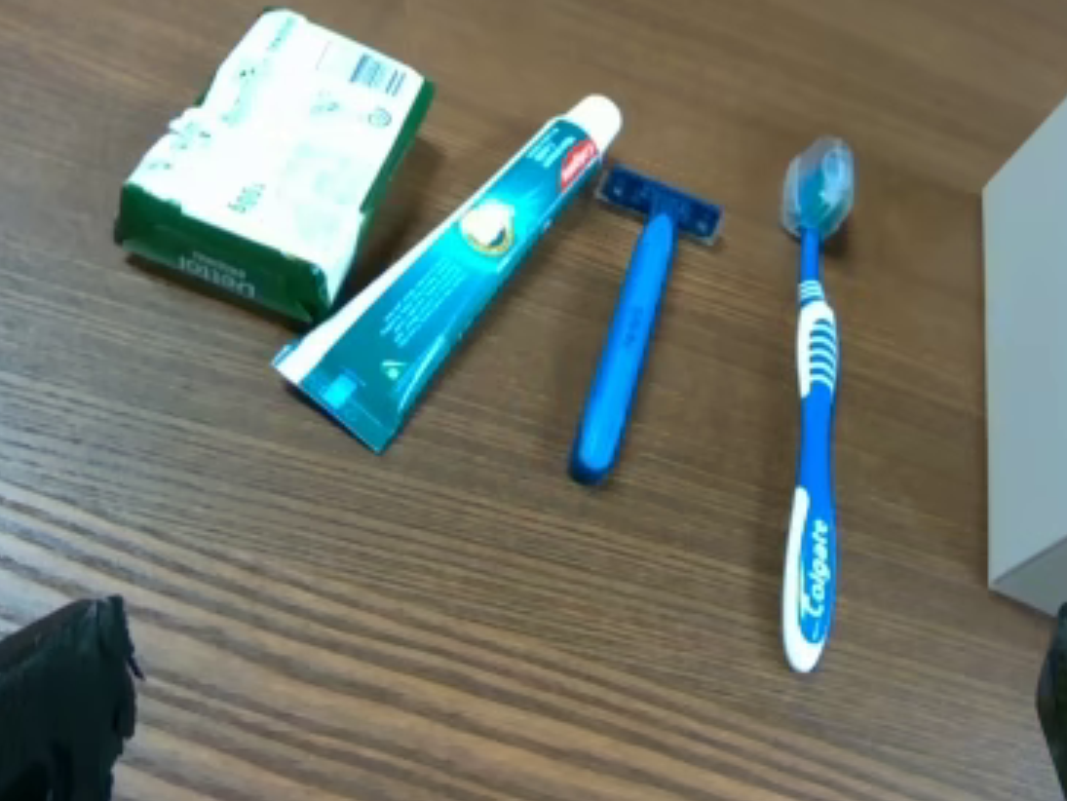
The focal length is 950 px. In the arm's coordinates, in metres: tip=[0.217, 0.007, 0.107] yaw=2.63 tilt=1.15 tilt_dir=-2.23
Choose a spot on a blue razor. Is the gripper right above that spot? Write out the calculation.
Blue razor: at (679, 211)
Going straight down, the gripper lands: below the picture
Offset right in the picture ≈ 0.068 m
Offset up in the picture ≈ 0.187 m
Picture right, in the arm's axes = (cos(yaw), sin(yaw)) = (cos(2.63), sin(2.63)) = (-0.872, 0.490)
Picture up, in the arm's axes = (-sin(yaw), cos(yaw)) = (-0.490, -0.872)
Move = offset right × picture right + offset up × picture up = 0.068 × (-0.872, 0.490) + 0.187 × (-0.490, -0.872) = (-0.151, -0.130) m
New position = tip + move = (0.217, 0.007) + (-0.151, -0.130) = (0.066, -0.123) m
Distance to move = √((-0.151)² + (-0.130)²) = 0.199 m
Lined up (within 0.02 m)? 0.199 ≥ 0.02, so no
